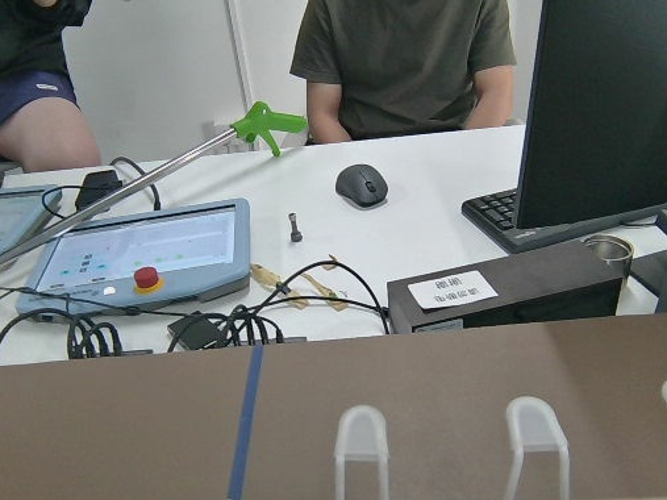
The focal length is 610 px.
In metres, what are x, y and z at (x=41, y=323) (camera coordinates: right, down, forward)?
(-0.374, 0.094, 0.773)

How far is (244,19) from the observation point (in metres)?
2.238

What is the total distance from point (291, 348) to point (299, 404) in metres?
0.066

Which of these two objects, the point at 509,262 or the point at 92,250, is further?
the point at 92,250

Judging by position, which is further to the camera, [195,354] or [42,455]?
[195,354]

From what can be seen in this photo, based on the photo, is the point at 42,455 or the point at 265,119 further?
the point at 265,119

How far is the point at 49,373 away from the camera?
532 millimetres

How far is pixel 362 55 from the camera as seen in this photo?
53.90 inches

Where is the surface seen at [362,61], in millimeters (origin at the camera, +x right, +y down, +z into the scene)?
(64, -421, 1375)

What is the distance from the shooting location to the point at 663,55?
1.677 feet

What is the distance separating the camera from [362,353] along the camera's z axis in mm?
508

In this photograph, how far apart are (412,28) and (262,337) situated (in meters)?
0.956

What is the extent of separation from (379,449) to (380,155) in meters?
0.869

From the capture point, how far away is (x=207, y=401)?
18.99 inches

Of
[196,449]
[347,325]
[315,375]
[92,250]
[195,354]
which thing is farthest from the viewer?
[92,250]

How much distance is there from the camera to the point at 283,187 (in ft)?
3.318

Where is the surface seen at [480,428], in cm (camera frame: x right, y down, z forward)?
(10.5, 12.7, 43.1)

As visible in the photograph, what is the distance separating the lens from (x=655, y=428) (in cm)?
41.4

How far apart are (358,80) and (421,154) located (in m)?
0.426

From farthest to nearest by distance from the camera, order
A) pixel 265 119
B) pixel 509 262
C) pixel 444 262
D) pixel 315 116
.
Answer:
pixel 315 116 → pixel 265 119 → pixel 444 262 → pixel 509 262

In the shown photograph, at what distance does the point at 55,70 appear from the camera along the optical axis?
56.21 inches

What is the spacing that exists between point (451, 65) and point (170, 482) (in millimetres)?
1185

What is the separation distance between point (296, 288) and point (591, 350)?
37.9 cm
